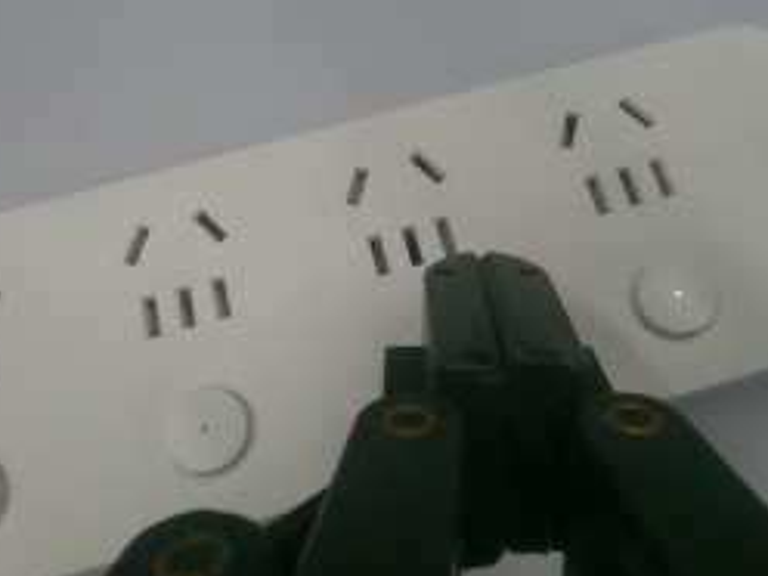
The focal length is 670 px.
sensor-to-round button located at (209, 422) distance (mm)	111
the power strip z-depth (mm)	116
measured distance the round button located at (209, 422) to the power strip located at (72, 366) (mm)	27
width of the round button located at (209, 422) (mm)	14
